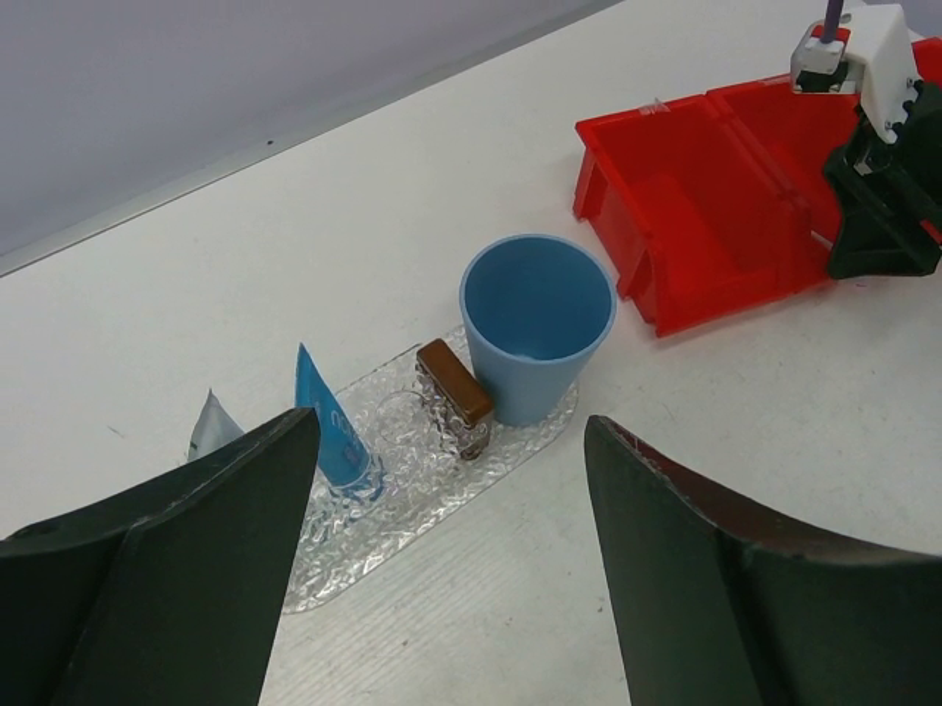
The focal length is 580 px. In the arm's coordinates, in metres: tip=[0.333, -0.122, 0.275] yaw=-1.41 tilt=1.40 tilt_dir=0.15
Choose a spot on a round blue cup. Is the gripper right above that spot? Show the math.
Round blue cup: pixel (537, 297)
Spot straight below the gripper: (458, 583)
Offset right in the picture ≈ 0.050 m
Offset up in the picture ≈ 0.166 m
Picture right, in the arm's axes = (cos(yaw), sin(yaw)) = (cos(-1.41), sin(-1.41)) = (0.160, -0.987)
Picture up, in the arm's axes = (-sin(yaw), cos(yaw)) = (0.987, 0.160)
Move = offset right × picture right + offset up × picture up = 0.050 × (0.160, -0.987) + 0.166 × (0.987, 0.160) = (0.172, -0.023) m
Goal = tip + move = (0.333, -0.122) + (0.172, -0.023) = (0.505, -0.145) m
Length of the move = √(0.172² + (-0.023)²) = 0.174 m
Lined up (within 0.02 m)? 0.174 ≥ 0.02, so no
